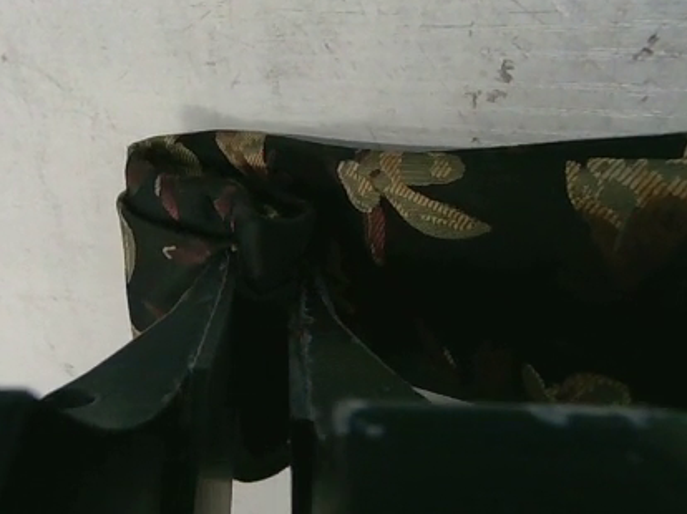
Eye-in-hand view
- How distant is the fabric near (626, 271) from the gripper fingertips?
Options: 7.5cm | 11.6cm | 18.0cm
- 7.5cm
